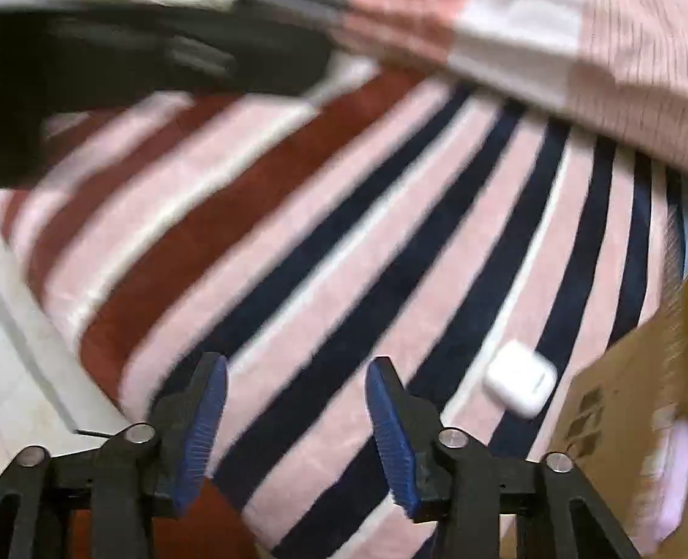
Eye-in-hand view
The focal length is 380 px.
- How far does the camera sit from the spot at 344,316?
A) 43.1 centimetres
B) 27.9 centimetres
C) 18.1 centimetres
D) 11.7 centimetres
- B)
- Depth reading at the spot at 473,267?
A) 30.4 centimetres
B) 48.8 centimetres
C) 78.2 centimetres
D) 125.5 centimetres
- A)
- Length of the straight line joining the spot at 45,230 and the spot at 456,424?
A) 44.3 centimetres
B) 23.2 centimetres
C) 12.1 centimetres
- A)
- What's the camera depth reading for the spot at 67,252?
A) 30.5 centimetres
B) 59.0 centimetres
- A)
- Distance, the spot at 557,13 to the spot at 344,316?
A) 99.7 centimetres
B) 147.3 centimetres
C) 45.7 centimetres
D) 67.5 centimetres
- C)
- In this image, is the spot at 456,424 over 16 centimetres away from the camera?
A) No
B) Yes
- B)
